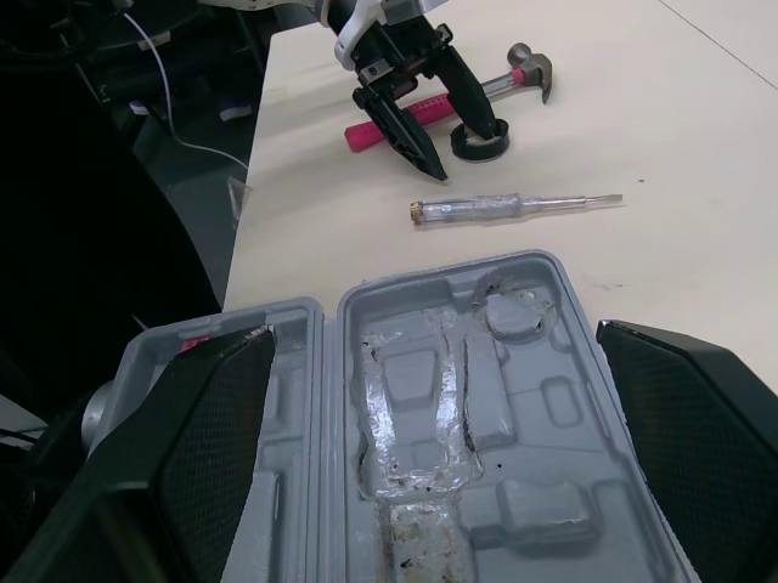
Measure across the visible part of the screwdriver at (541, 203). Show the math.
Real span ≈ 12.9 cm
Endpoints: (411, 214), (621, 197)
Span in the image = √((621 - 411)² + (214 - 197)²) = 211 px
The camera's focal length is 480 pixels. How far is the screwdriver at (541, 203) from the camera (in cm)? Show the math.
Distance = focal length · real span / span in the image = 480 · 12.9 / 211 = 29.3 cm
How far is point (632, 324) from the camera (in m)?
0.093
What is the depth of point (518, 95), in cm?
39.3
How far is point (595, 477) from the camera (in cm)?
18.3
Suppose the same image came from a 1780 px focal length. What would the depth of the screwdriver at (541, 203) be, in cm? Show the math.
Distance = focal length · real span / span in the image = 1780 · 12.9 / 211 = 108.8 cm
